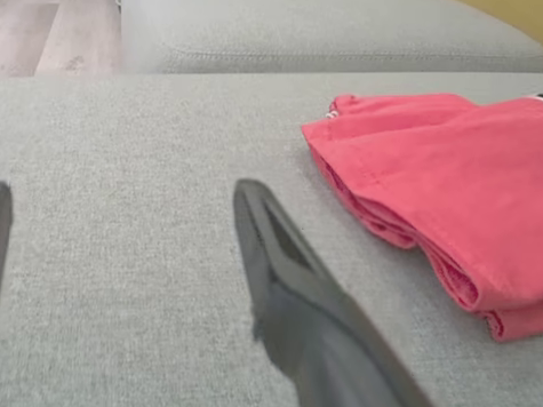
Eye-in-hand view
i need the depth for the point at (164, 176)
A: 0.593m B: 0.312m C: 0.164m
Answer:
B: 0.312m
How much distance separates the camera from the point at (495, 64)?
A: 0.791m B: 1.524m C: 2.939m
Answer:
A: 0.791m
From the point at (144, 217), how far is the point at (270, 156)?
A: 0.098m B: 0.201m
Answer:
A: 0.098m
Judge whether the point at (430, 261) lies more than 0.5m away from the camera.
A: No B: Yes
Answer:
A: No
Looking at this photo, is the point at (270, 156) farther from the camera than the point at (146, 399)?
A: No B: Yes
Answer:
B: Yes
